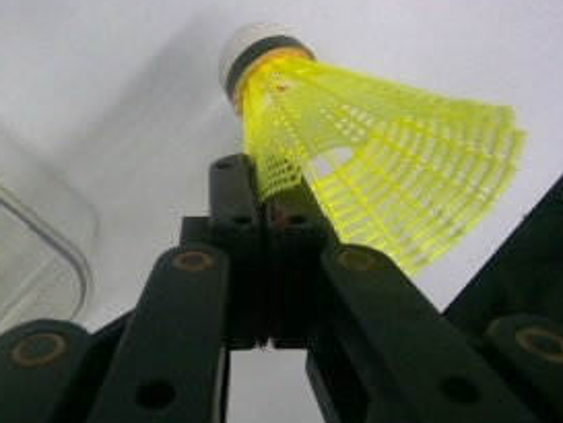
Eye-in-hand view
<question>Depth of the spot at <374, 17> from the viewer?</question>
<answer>The spot at <374, 17> sits about 18.4 cm away.</answer>
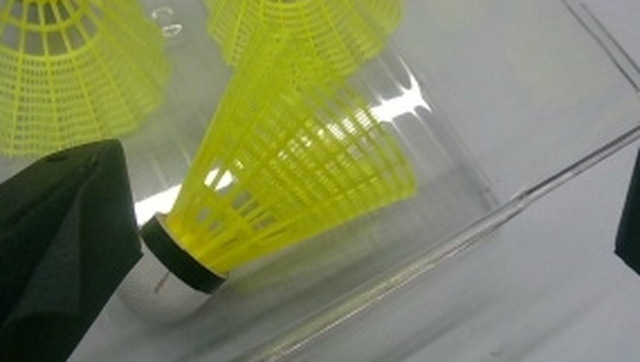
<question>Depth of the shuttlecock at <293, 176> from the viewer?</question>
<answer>The shuttlecock at <293, 176> sits about 12.9 cm away.</answer>
